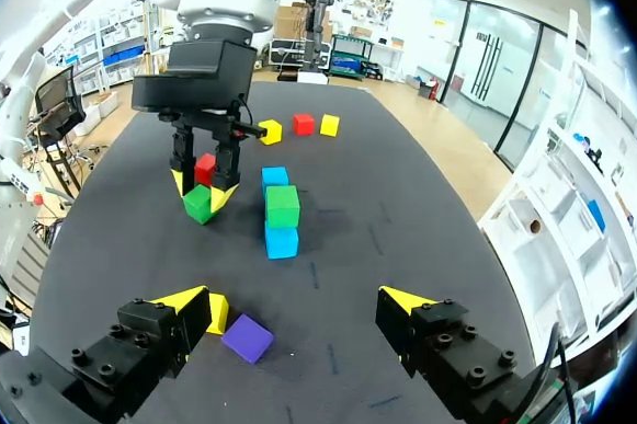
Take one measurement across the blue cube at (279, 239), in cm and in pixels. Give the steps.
True span: about 3.1 cm
Endpoints: (265, 240), (297, 238)
Span in the image = sqrt((297 - 265)^2 + (240 - 238)^2) = 32 px
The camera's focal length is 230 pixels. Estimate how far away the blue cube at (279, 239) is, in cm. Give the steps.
Distance from the camera = focal length * true span / span in the image = 230 * 3.1 / 32 = 22.3 cm
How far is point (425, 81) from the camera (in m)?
3.645
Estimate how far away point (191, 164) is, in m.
0.245
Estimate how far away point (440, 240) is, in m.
0.281
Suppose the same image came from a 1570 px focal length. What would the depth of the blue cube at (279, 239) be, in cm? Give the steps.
Distance from the camera = focal length * true span / span in the image = 1570 * 3.1 / 32 = 152.1 cm
